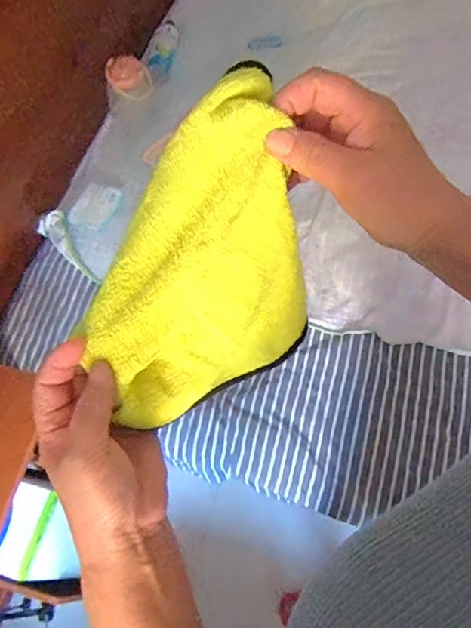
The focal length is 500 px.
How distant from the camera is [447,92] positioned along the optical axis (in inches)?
50.86

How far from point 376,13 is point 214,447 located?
125.2 cm

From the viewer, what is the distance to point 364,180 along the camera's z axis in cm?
29.6

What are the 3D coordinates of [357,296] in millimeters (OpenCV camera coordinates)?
(251, -37, 1027)

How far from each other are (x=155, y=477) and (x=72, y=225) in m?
0.94

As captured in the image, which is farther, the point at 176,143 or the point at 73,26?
the point at 73,26

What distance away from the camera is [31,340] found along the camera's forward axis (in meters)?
1.11

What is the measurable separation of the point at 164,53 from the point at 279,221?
125.5cm

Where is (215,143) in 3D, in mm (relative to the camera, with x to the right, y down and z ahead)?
(-12, -102, 297)

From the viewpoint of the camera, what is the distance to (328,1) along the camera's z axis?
1614 mm

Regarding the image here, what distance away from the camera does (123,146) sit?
1355 millimetres

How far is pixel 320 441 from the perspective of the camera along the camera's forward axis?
0.93m

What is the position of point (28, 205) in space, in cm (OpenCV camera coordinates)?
(-53.5, -28.0, 128.8)

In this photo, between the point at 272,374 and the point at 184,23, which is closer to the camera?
the point at 272,374

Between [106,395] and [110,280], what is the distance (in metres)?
0.07

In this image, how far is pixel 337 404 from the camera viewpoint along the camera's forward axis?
3.122 ft

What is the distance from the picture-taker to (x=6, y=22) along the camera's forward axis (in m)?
1.24

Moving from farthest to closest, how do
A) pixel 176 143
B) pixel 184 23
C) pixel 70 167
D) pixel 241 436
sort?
1. pixel 184 23
2. pixel 70 167
3. pixel 241 436
4. pixel 176 143

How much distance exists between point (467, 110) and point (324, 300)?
67.8 cm

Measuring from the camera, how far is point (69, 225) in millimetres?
1167

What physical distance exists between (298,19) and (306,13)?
1.13 inches

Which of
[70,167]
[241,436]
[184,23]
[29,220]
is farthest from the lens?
[184,23]

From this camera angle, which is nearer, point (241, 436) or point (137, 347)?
point (137, 347)
